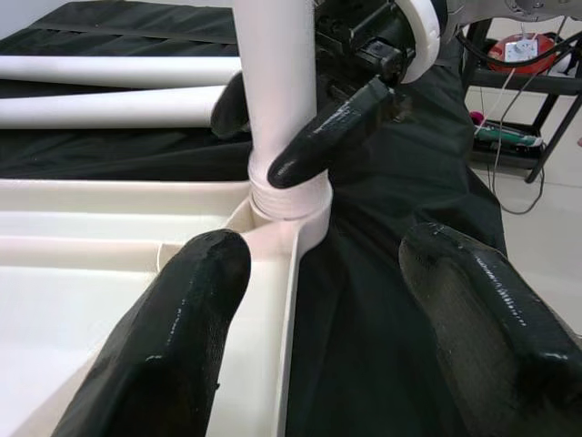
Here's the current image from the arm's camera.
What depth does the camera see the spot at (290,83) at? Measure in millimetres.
About 160 millimetres
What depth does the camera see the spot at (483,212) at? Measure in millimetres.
About 260 millimetres
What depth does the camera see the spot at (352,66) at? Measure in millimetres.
About 185 millimetres
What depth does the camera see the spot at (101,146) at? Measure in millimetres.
About 330 millimetres
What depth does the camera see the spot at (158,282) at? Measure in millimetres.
About 71 millimetres
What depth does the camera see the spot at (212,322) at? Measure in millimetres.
About 71 millimetres
